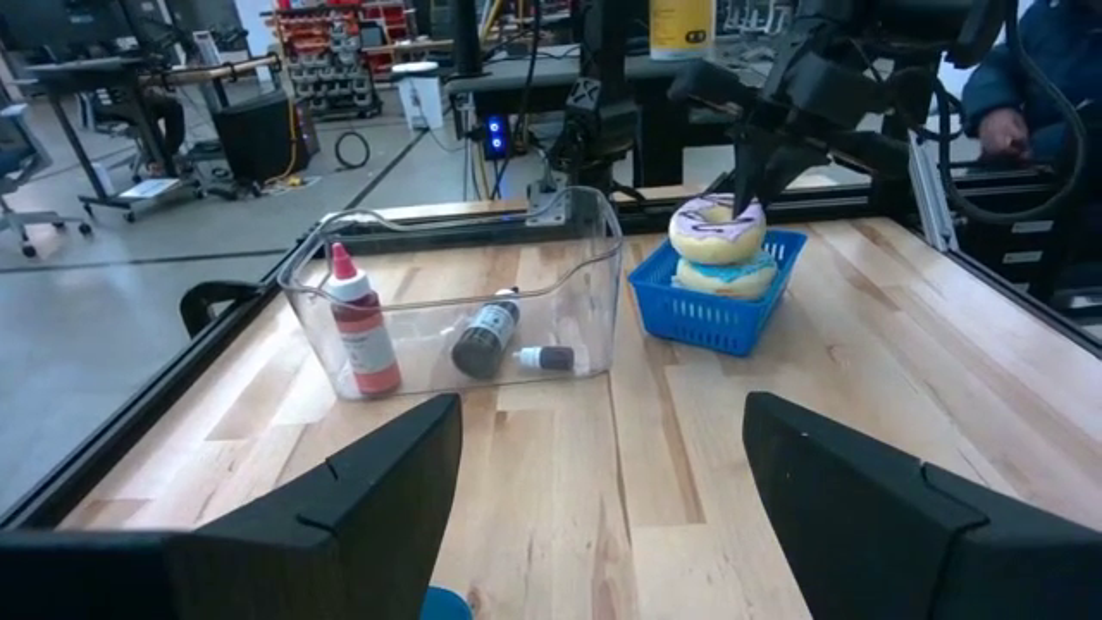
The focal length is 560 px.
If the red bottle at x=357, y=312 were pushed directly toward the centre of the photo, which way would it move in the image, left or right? Right.
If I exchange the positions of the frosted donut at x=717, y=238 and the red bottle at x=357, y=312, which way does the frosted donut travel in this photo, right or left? Left.
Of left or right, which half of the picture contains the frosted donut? Right.
